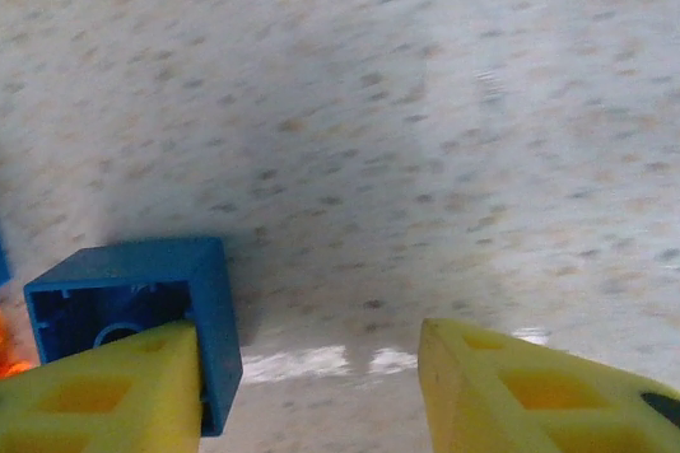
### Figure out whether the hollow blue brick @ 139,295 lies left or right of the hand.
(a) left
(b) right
a

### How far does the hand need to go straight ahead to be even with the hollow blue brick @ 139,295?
0.7 centimetres

